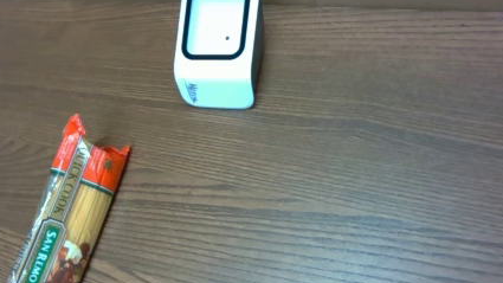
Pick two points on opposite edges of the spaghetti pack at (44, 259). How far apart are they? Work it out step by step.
True size ≈ 7.0 cm
Endpoints: (21, 250), (82, 275)
Apparent size = √((82 - 21)² + (275 - 250)²) = 66 px
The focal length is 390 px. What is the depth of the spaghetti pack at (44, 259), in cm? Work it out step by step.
Distance = focal length × true size / apparent size = 390 × 7.0 / 66 = 41.4 cm
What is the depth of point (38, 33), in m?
0.614
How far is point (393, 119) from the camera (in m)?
0.402
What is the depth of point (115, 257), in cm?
43.7
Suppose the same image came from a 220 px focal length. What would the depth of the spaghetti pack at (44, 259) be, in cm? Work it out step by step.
Distance = focal length × true size / apparent size = 220 × 7.0 / 66 = 23.3 cm
